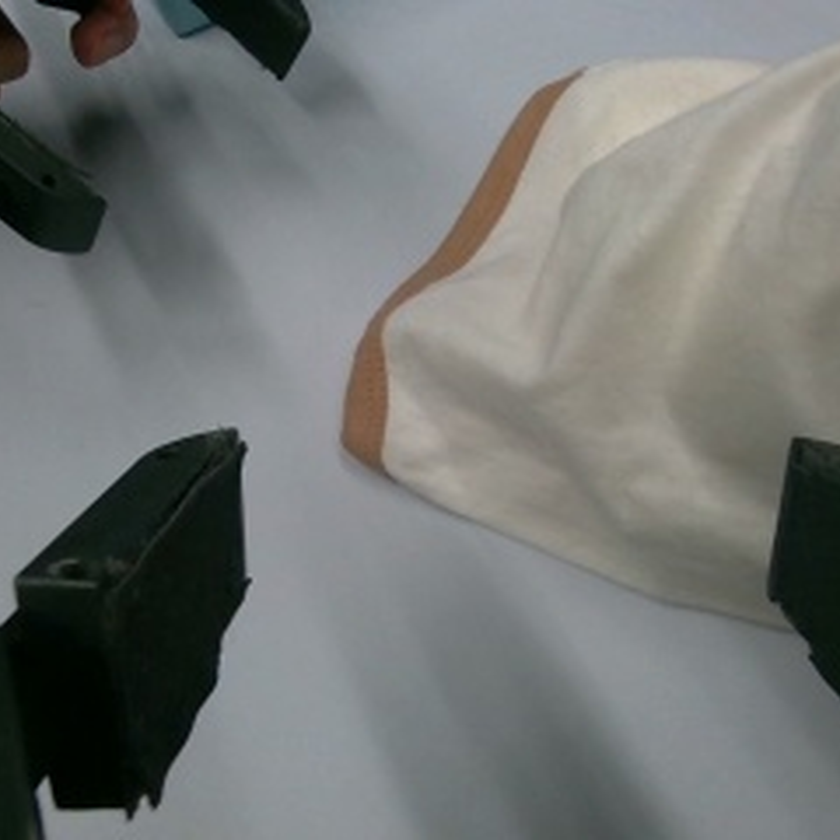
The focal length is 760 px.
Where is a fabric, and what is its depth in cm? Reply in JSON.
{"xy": [838, 246], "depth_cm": 11.5}
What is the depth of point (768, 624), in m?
0.150
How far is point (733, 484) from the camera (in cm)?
13.9
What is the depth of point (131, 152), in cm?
27.1
